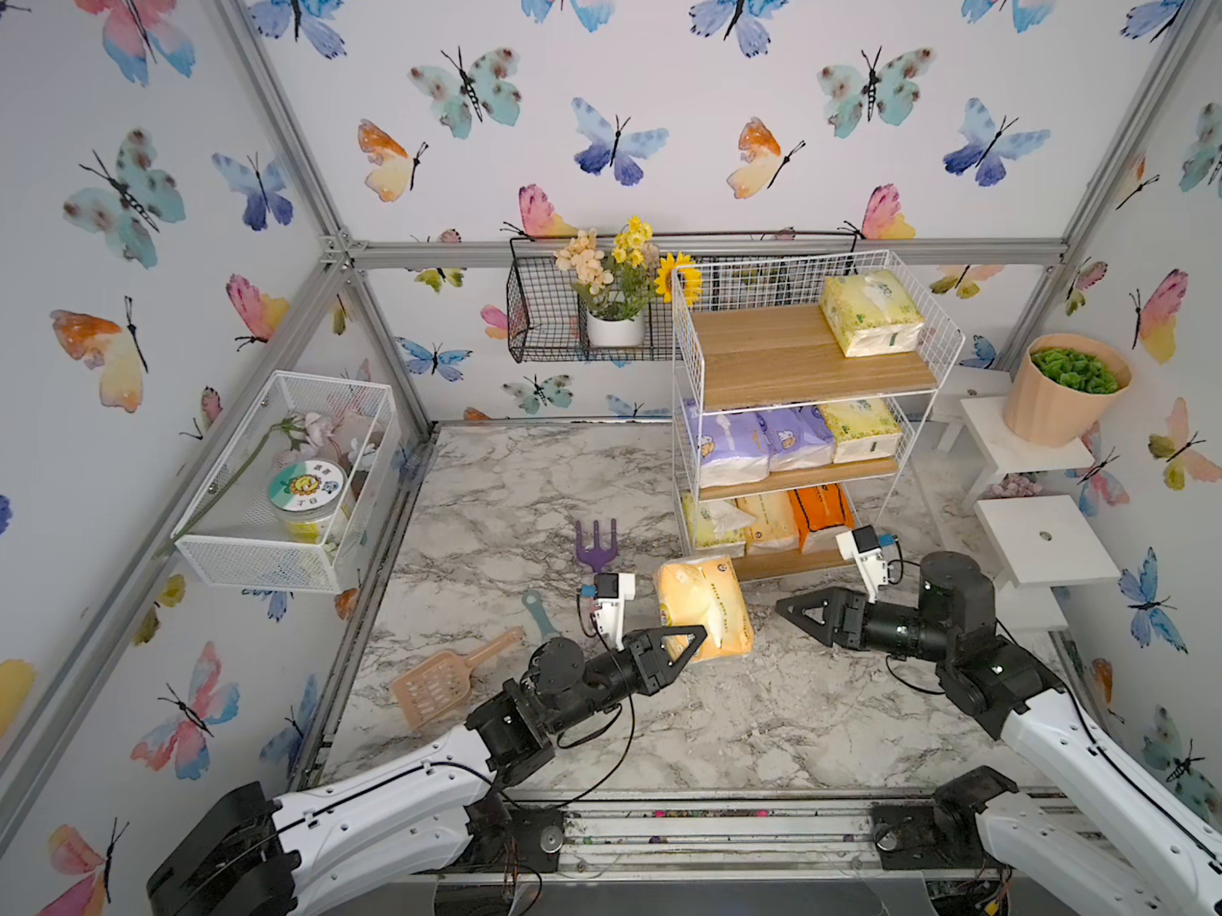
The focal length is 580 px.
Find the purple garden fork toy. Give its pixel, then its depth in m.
(597, 557), 1.029 m
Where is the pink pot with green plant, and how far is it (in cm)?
(1063, 383), 79.3 cm
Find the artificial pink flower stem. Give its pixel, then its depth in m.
(307, 434), 0.765 m
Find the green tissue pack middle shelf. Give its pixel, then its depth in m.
(871, 430), 0.801 m
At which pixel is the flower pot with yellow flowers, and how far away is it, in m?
(612, 281), 0.867 m
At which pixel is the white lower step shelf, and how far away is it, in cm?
(1041, 541), 86.3 cm
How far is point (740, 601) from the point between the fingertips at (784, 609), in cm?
5.8
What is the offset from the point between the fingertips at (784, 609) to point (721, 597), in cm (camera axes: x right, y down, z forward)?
-8.0, -1.8, -1.6
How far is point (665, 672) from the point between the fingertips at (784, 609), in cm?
17.1
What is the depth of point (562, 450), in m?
1.200
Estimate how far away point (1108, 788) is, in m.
0.470
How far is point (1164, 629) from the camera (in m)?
0.788
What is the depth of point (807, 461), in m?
0.811
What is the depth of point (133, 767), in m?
0.617
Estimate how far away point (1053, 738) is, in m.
0.507
